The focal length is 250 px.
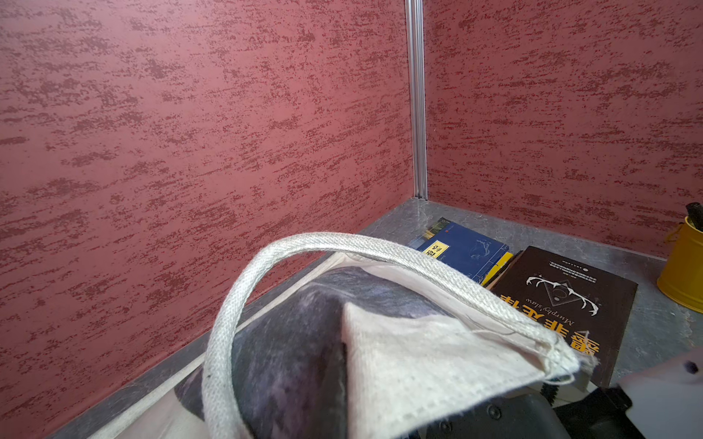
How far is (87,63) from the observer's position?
0.329 meters

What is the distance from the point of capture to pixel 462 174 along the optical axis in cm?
78.6

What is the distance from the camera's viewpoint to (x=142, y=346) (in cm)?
45.9

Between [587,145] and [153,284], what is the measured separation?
0.923 metres

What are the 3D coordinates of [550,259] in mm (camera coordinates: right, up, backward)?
(362, -71, -442)

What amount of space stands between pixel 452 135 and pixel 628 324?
55.9cm

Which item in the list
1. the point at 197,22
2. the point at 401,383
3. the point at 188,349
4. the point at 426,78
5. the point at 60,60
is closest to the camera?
the point at 401,383

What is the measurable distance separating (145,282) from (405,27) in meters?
0.842

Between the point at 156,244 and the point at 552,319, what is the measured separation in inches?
25.09

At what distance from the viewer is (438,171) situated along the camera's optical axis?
84.6 centimetres

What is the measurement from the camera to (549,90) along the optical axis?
55.5 cm

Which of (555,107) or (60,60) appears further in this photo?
(555,107)

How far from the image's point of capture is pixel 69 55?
0.318 meters

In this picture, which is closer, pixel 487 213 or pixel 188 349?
pixel 188 349

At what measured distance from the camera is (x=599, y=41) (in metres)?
0.473

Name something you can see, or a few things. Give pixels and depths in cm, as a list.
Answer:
- black book (562, 304): 36.7 cm
- navy book (467, 251): 50.4 cm

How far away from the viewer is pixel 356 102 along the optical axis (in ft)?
2.107

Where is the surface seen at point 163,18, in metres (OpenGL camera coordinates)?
(-0.276, 0.277, -0.365)
